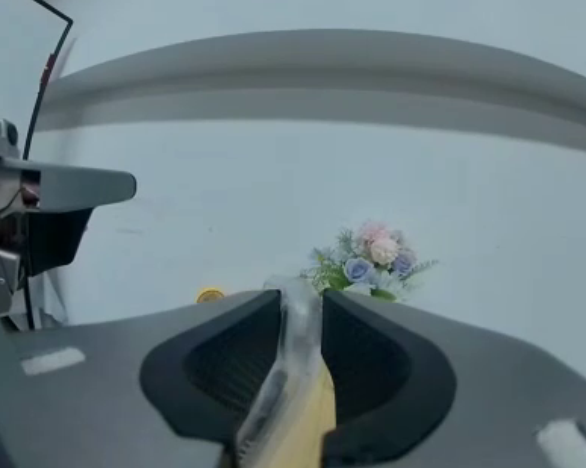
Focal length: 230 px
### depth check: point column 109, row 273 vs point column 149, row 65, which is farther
point column 109, row 273

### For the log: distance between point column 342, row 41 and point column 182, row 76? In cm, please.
51.3

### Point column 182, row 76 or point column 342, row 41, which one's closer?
point column 342, row 41

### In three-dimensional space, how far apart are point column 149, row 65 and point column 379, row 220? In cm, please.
79.3

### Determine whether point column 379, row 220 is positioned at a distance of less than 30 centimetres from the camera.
no

